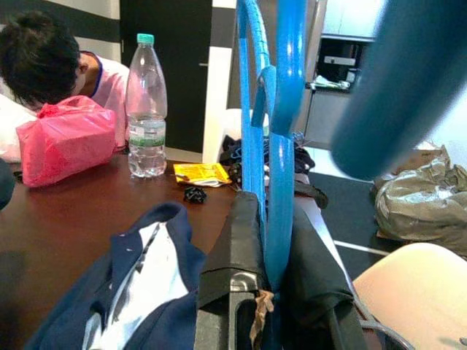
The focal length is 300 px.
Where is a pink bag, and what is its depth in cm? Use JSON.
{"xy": [70, 140], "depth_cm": 52.2}
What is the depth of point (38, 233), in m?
0.396
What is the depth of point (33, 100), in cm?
71.5
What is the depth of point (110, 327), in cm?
21.7
